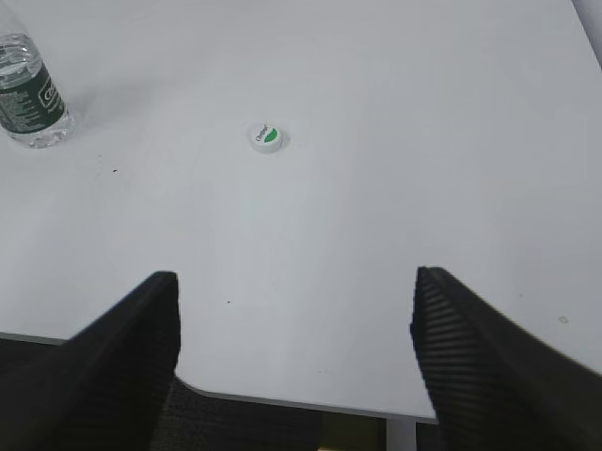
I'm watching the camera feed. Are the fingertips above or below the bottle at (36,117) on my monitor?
Below
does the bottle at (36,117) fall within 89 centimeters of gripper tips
Yep
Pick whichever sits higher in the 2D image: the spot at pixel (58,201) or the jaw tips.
The spot at pixel (58,201)
